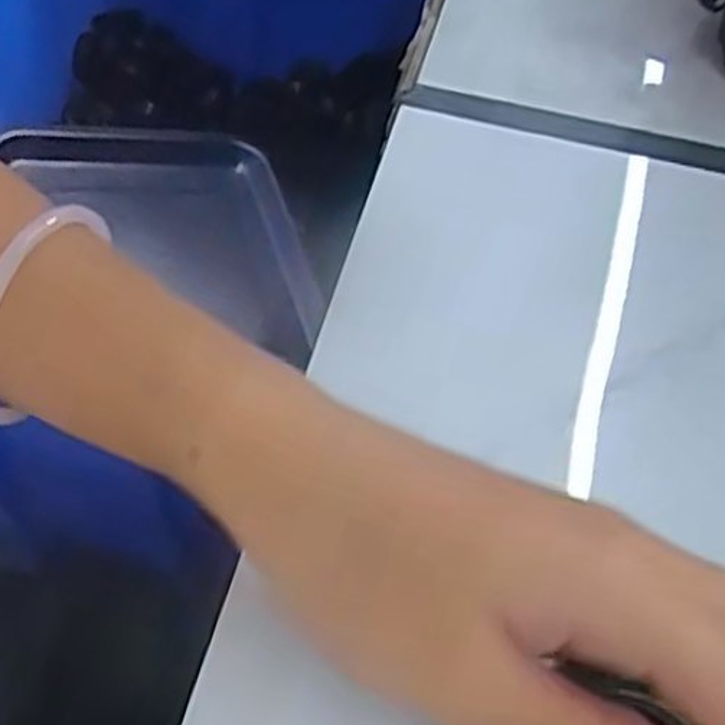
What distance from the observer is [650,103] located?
0.377 m

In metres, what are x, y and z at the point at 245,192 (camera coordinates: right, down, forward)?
(-0.114, -0.162, 0.952)

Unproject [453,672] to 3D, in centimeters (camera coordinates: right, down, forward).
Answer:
(1.7, 6.1, 19.2)

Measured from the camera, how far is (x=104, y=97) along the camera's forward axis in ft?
3.177

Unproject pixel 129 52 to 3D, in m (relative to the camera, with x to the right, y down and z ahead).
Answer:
(-0.240, -0.313, 1.008)

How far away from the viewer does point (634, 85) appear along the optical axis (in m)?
0.383

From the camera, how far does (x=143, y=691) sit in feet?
1.467

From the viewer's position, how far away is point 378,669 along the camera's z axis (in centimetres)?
19.9

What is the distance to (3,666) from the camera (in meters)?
0.445

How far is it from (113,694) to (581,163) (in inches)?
12.19

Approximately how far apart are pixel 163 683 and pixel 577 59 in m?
0.322

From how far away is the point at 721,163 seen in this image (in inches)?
14.02

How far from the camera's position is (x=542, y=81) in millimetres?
379

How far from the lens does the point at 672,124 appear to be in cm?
37.1

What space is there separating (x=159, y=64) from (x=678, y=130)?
2.431ft
